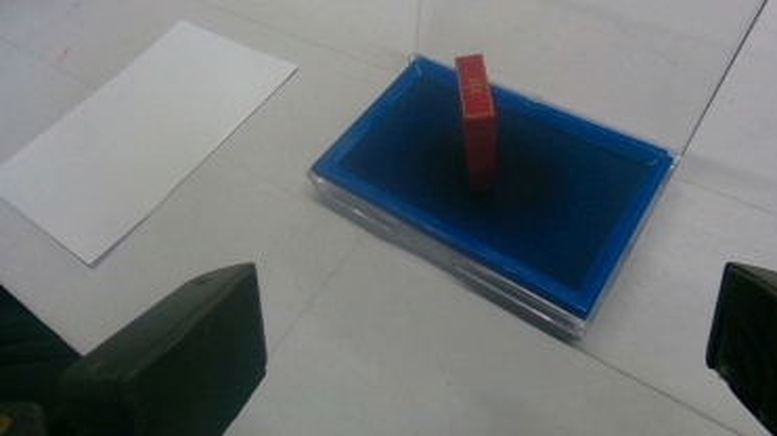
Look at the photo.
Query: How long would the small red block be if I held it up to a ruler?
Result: approximately 5.1cm
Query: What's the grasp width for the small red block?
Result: approximately 1.1cm
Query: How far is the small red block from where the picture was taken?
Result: approximately 15.2cm
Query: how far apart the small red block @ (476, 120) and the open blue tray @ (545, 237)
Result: approximately 5.3cm
